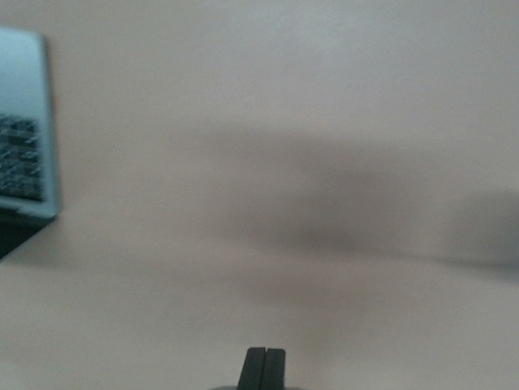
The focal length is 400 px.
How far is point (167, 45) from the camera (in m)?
0.424
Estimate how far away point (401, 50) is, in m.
0.418
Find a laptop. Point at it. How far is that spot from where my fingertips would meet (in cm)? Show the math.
Where the fingertips would meet: pixel (268, 373), depth ≈ 16.4 cm
Laptop: pixel (11, 179), depth ≈ 48.0 cm
Ahead = object depth − fingertip depth = 48.0 − 16.4 = 31.6 cm
Right of the fingertips ≈ -33.6 cm
Down from the fingertips ≈ -12.1 cm
Total distance = √(ahead² + right² + down²) = √(31.6² + (-33.6)² + (-12.1)²) = 47.7 cm
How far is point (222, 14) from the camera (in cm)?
41.1
